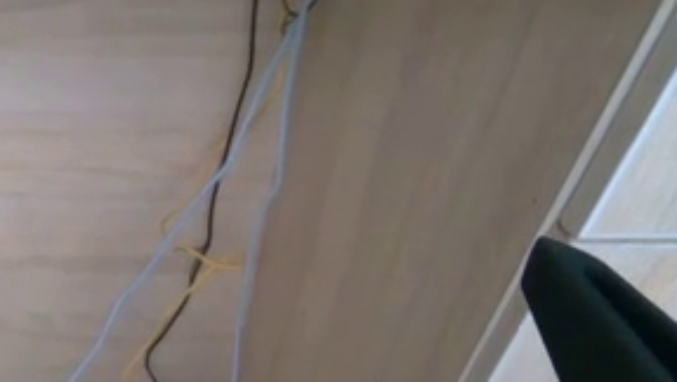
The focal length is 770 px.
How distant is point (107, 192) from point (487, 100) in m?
0.549

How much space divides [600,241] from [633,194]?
3.3cm

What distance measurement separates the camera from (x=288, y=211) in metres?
0.872

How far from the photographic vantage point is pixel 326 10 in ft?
2.466

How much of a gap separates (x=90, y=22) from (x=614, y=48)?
0.545m

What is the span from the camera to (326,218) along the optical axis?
746 mm

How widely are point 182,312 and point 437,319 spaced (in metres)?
0.596

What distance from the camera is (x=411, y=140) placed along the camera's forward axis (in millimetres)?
575

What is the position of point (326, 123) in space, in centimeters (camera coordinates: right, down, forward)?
(-1.5, -6.0, 75.0)

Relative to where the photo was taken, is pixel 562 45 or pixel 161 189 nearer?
pixel 562 45

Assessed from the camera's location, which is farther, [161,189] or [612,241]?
[161,189]

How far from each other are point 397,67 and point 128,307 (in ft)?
1.927

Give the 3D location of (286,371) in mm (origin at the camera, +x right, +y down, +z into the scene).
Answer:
(-59, 204, 876)

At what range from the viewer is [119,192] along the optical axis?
2.971 ft

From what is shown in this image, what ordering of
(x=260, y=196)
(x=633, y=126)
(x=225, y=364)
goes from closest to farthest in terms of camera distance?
(x=633, y=126)
(x=260, y=196)
(x=225, y=364)

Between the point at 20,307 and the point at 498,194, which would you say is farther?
the point at 20,307

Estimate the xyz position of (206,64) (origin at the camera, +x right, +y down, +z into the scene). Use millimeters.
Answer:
(-140, -130, 830)

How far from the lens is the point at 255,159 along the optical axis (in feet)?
2.984

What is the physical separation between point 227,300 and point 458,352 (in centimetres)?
59.6

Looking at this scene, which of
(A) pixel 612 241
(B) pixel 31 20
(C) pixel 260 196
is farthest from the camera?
(C) pixel 260 196

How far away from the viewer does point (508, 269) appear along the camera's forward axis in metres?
0.451

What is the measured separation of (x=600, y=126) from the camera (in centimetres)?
39.0

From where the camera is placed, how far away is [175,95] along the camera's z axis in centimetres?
84.4
